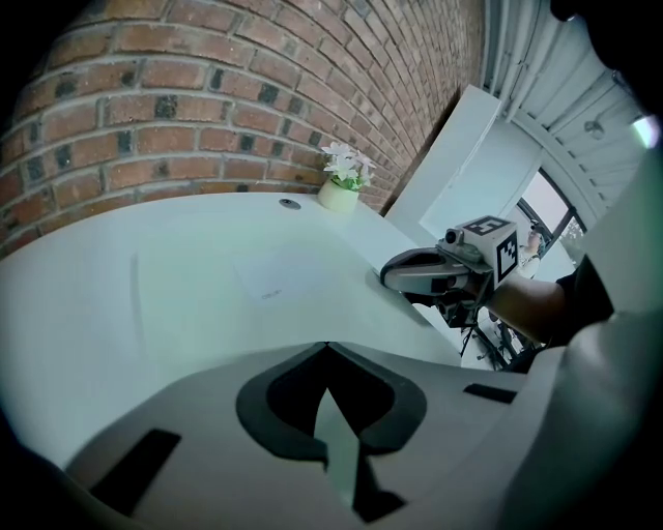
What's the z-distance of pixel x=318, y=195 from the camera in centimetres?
approx. 47.8 centimetres
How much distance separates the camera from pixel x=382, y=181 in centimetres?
approx. 89.6 centimetres
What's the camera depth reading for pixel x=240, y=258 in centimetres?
approx. 20.0 centimetres
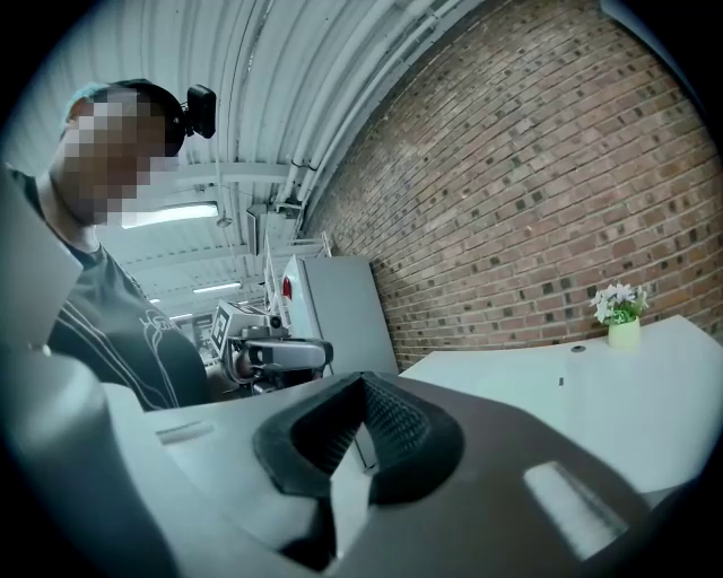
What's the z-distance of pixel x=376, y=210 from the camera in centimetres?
approx. 121.1 centimetres
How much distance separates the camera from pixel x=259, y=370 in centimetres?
approx. 18.7 centimetres
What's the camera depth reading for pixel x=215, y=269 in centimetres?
approx. 319.8 centimetres
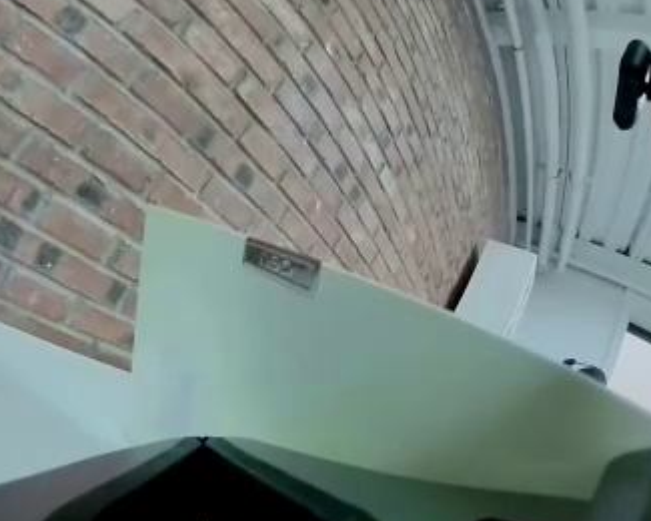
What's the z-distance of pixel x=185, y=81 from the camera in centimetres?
approx. 39.2 centimetres
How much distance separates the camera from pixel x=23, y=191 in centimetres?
approx. 25.1 centimetres
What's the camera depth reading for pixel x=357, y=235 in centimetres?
approx. 83.4 centimetres
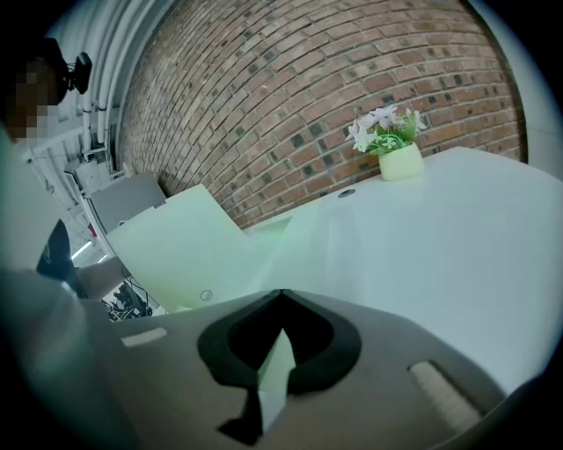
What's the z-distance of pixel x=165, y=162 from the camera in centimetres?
approx. 72.5 centimetres
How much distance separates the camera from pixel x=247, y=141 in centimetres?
approx. 50.3 centimetres
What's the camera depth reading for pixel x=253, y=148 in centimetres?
approx. 51.1 centimetres
